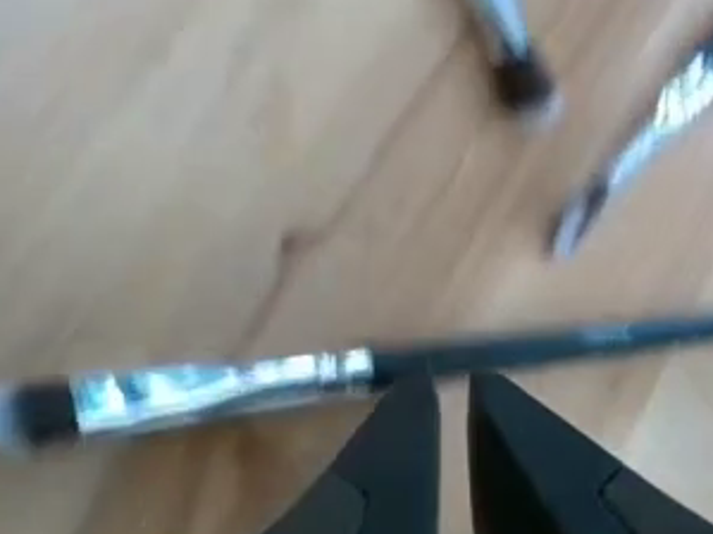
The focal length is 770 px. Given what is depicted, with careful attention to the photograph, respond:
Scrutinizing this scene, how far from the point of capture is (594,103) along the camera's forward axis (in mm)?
144

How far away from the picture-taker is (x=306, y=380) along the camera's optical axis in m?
0.11

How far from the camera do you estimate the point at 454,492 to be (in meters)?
0.12

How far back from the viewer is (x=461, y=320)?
12.7 cm

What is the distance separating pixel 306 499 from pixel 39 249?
4.7cm

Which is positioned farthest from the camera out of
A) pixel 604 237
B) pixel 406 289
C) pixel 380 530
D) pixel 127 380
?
pixel 604 237

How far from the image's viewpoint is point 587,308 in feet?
0.47

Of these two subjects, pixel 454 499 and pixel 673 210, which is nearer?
pixel 454 499

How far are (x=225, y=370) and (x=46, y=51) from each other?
46mm

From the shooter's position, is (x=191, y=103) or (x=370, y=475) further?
(x=191, y=103)

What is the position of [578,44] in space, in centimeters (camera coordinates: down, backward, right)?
(-4.1, -14.2, 4.1)

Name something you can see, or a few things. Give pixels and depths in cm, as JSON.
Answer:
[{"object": "paint brush", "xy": [325, 370], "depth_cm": 11.2}]

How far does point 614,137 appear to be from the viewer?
14.7 centimetres

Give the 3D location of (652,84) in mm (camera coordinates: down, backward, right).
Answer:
(-36, -153, 59)

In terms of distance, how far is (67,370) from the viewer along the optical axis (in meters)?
0.10

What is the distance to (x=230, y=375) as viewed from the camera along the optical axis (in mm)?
105

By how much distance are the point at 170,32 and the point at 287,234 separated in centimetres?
3.1

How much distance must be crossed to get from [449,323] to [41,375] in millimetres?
62
